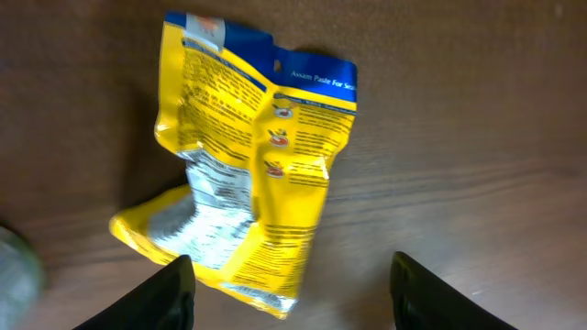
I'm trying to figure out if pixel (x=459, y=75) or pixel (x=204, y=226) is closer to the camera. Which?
Pixel (x=204, y=226).

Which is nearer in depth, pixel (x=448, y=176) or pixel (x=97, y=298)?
Pixel (x=97, y=298).

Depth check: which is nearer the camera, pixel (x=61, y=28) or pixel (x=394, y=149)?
Pixel (x=61, y=28).

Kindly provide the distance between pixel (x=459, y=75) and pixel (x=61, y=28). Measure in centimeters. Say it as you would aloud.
Twenty-six centimetres.

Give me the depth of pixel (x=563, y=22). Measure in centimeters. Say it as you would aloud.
Twenty-six centimetres.

